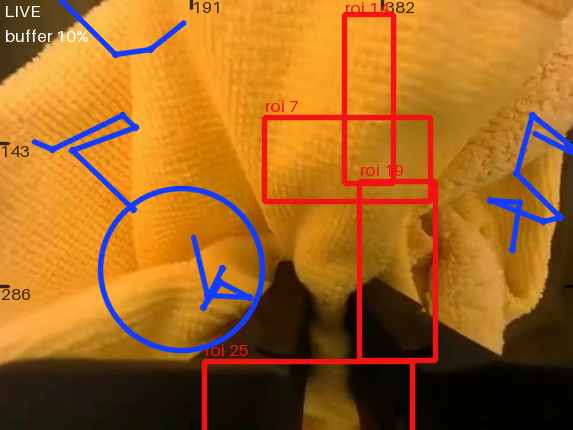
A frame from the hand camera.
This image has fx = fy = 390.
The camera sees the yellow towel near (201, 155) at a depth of 0.089m.
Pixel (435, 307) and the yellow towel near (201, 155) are 0.071m apart.
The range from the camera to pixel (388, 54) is 0.069m.
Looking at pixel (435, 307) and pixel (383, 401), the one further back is pixel (435, 307).
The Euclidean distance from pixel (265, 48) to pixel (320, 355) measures 0.067m.
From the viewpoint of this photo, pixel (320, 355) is 0.089m away.
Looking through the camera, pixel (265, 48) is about 0.075m away.
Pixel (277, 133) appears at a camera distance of 0.080m.
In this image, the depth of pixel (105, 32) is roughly 0.087m.
